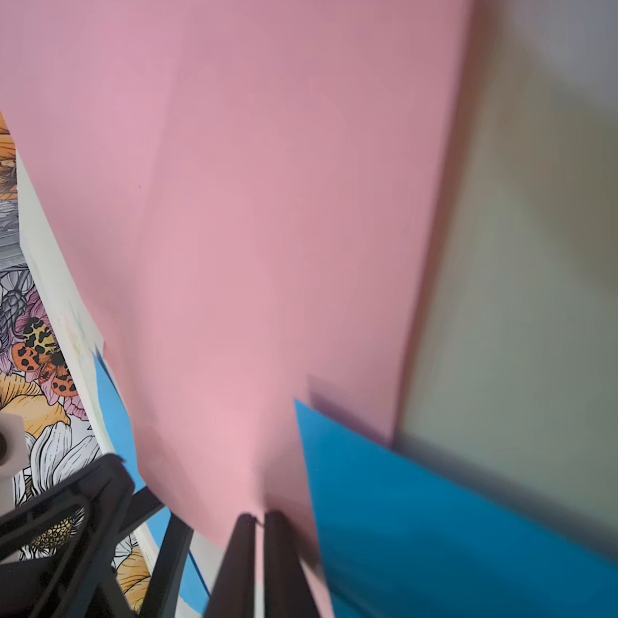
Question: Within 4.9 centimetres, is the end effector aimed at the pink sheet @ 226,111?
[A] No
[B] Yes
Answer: A

